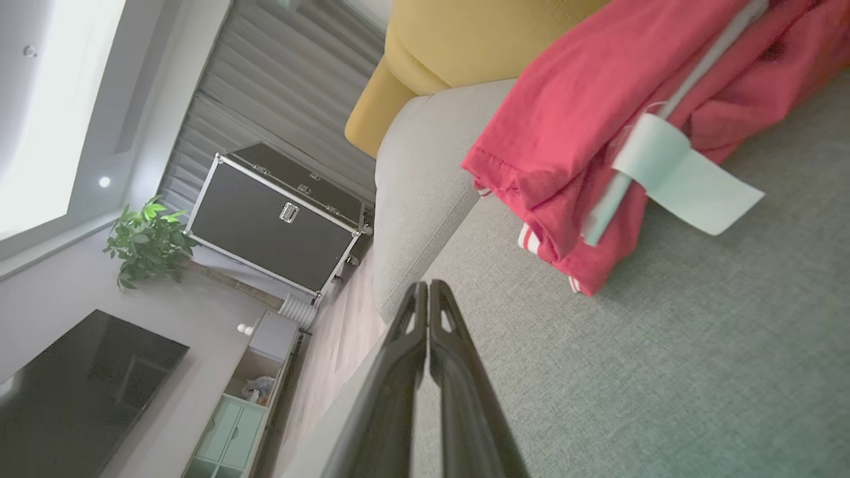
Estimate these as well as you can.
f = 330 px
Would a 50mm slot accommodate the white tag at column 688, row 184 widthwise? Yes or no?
yes
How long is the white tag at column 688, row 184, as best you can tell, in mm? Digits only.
53
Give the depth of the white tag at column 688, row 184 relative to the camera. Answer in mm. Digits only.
135
